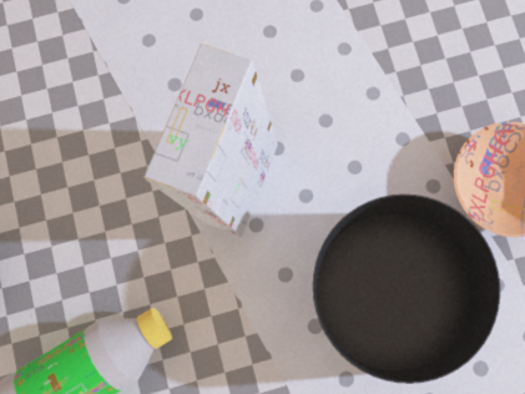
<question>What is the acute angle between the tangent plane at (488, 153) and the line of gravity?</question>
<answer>47 degrees</answer>
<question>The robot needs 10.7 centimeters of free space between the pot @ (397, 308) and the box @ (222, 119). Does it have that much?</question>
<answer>No</answer>
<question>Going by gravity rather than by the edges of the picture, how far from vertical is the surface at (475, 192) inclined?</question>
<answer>48 degrees</answer>
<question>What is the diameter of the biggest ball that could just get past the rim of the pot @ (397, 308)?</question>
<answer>13.4 centimeters</answer>
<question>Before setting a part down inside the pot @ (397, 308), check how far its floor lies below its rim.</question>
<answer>8.3 centimeters</answer>
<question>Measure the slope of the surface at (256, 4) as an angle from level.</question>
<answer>0 degrees</answer>
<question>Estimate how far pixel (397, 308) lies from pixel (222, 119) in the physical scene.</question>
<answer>24.7 centimeters</answer>
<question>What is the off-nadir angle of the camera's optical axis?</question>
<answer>12 degrees</answer>
